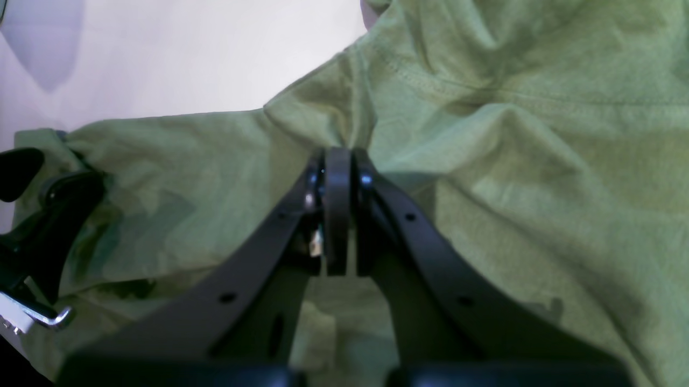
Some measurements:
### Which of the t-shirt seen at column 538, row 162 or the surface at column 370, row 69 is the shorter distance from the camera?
The t-shirt seen at column 538, row 162, by the look of it.

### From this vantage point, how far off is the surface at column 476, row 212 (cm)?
The camera is 14.2 cm from the surface at column 476, row 212.

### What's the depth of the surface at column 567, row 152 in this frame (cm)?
Depth: 13.6 cm.

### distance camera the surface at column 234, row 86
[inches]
Depth: 7.6 in.

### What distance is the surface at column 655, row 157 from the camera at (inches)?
5.2 in.

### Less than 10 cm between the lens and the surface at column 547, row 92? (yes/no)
no

